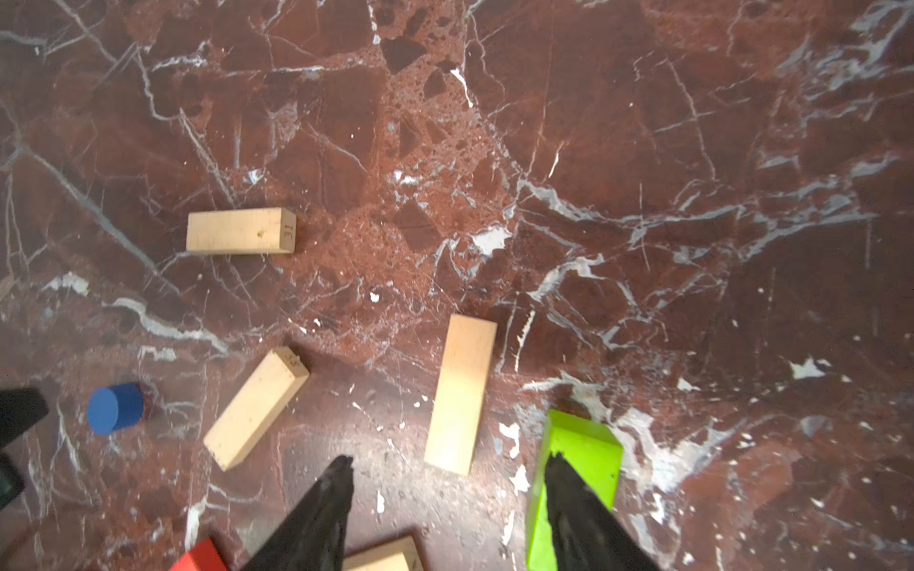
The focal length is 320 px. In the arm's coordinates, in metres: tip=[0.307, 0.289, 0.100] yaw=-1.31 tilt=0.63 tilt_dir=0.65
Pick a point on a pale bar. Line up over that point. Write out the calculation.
Pale bar: pixel (461, 393)
Where the gripper would land: (479, 408)
Gap right in the image ≈ -0.010 m
Gap up in the image ≈ 0.007 m
Image right, in the arm's axes = (cos(yaw), sin(yaw)) = (cos(-1.31), sin(-1.31)) = (0.258, -0.966)
Image up, in the arm's axes = (-sin(yaw), cos(yaw)) = (0.966, 0.258)
Move = gap right × image right + gap up × image up = -0.010 × (0.258, -0.966) + 0.007 × (0.966, 0.258) = (0.004, 0.011) m
New position = tip + move = (0.307, 0.289) + (0.004, 0.011) = (0.311, 0.300) m
Length of the move = √(0.004² + 0.011²) = 0.012 m
Lined up already (within 0.02 m)? 0.012 < 0.02, so yes
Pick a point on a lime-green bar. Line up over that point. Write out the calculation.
Lime-green bar: pixel (595, 463)
Where the gripper would land: (479, 408)
Gap right in the image ≈ 0.053 m
Gap up in the image ≈ -0.015 m
Image right, in the arm's axes = (cos(yaw), sin(yaw)) = (cos(-1.31), sin(-1.31)) = (0.258, -0.966)
Image up, in the arm's axes = (-sin(yaw), cos(yaw)) = (0.966, 0.258)
Move = gap right × image right + gap up × image up = 0.053 × (0.258, -0.966) + (-0.015) × (0.966, 0.258) = (-0.001, -0.055) m
New position = tip + move = (0.307, 0.289) + (-0.001, -0.055) = (0.306, 0.234) m
Length of the move = √((-0.001)² + (-0.055)²) = 0.055 m
Lined up already (within 0.02 m)? 0.055 ≥ 0.02, so no
